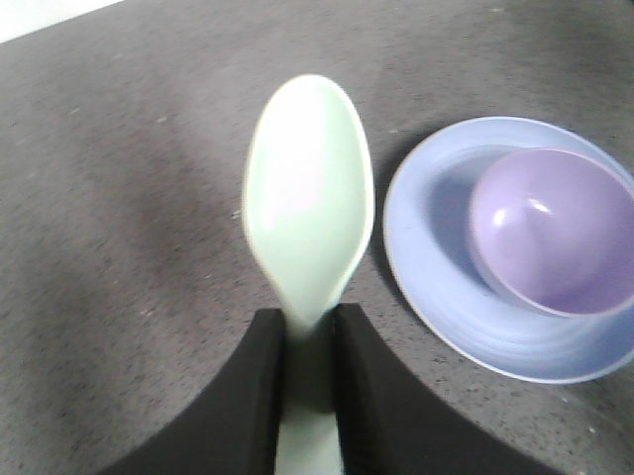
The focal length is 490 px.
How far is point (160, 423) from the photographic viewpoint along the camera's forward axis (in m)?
0.341

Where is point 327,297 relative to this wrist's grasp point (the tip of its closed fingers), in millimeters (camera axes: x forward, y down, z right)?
(1, -10, 5)

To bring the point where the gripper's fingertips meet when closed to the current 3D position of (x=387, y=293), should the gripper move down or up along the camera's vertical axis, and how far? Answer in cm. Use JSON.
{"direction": "down", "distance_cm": 3.0}

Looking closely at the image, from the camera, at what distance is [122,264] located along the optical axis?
0.388 m

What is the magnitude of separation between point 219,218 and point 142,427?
164 millimetres

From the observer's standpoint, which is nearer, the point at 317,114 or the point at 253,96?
the point at 317,114

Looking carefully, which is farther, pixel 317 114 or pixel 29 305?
pixel 29 305

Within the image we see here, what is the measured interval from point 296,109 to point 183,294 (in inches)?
10.91

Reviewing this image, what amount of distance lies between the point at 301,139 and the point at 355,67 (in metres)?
0.372

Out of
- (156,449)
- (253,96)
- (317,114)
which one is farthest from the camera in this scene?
(253,96)

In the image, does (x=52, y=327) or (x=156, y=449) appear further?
(x=52, y=327)

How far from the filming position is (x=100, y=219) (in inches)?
15.92

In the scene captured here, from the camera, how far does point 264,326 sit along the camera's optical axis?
104 millimetres

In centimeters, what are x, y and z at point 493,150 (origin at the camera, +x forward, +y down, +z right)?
(42.5, -5.6, 16.1)

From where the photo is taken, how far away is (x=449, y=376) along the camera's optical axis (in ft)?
1.161

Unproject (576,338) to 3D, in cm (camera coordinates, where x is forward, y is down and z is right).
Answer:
(35.8, 8.9, 19.5)

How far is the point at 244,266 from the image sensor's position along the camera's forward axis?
1.280 feet

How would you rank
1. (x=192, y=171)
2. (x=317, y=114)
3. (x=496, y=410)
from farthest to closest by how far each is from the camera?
(x=192, y=171) → (x=496, y=410) → (x=317, y=114)

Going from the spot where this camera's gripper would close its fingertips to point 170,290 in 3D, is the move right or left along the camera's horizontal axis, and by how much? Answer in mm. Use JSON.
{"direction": "left", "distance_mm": 105}

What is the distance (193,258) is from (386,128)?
208mm

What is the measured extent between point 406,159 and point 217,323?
7.94 inches

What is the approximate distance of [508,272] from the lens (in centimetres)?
37.9

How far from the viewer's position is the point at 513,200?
401 mm

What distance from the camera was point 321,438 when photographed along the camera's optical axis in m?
0.113

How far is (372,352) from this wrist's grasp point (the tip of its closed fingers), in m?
0.031

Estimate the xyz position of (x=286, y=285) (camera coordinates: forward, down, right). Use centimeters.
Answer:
(12.3, 1.7, -0.5)
